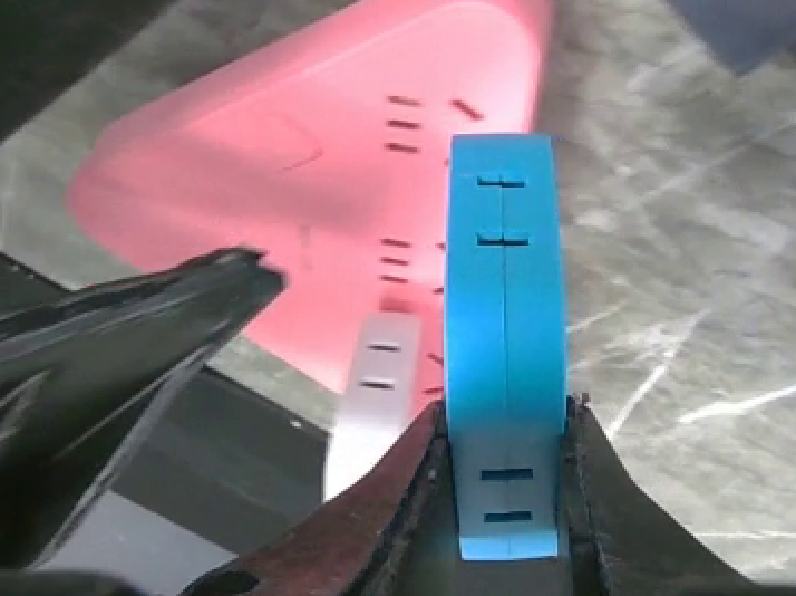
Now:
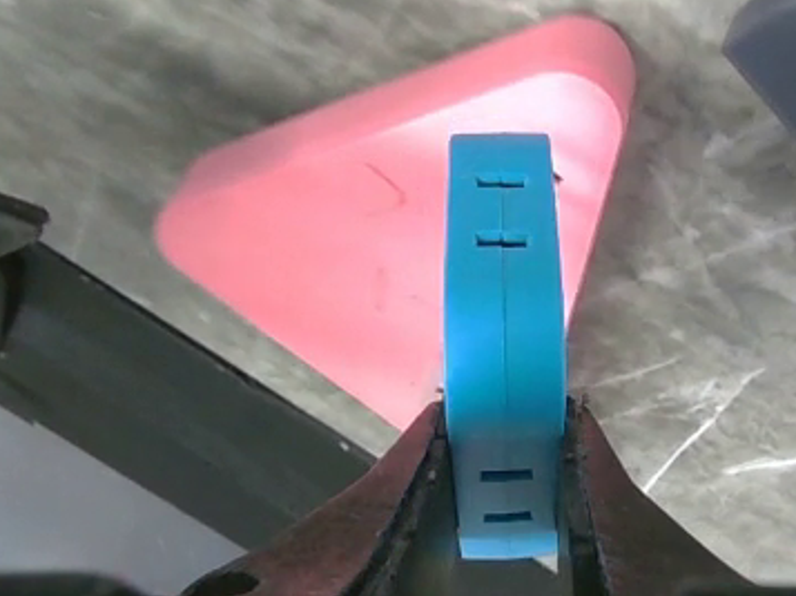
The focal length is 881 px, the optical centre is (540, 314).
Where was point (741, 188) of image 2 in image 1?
[669, 120]
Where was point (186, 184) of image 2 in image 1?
[102, 155]
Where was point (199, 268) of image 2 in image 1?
[117, 239]
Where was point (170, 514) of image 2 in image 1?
[128, 509]
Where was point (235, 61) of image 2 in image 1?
hidden
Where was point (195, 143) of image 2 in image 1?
[111, 115]
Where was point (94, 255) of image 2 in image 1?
[22, 243]
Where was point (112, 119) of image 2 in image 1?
hidden
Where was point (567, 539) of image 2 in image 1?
on the gripper
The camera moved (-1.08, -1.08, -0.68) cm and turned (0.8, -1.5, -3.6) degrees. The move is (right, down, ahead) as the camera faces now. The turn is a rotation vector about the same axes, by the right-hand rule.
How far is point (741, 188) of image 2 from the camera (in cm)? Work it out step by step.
Same point in image 1: (669, 120)
Lens distortion: small
With the camera's turn undone = (669, 120) rotated by (-0.8, 1.5, 3.6) degrees = (704, 141)
Disparity in y = 141 - 188 = -47 px
Pixels from centre = 141 - 314 = -173 px
Depth = (focal length · move down - pixels from centre · move ahead) / disparity = (881 · (-1.08) - (-173) · (-0.68)) / (-47) = (-951.48 - 117.64) / (-47) = -1069.12 / (-47) = 22.7 cm
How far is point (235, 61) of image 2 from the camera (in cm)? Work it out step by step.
Same point in image 1: hidden, so can't triangulate
Depth ≈ 25.7 cm
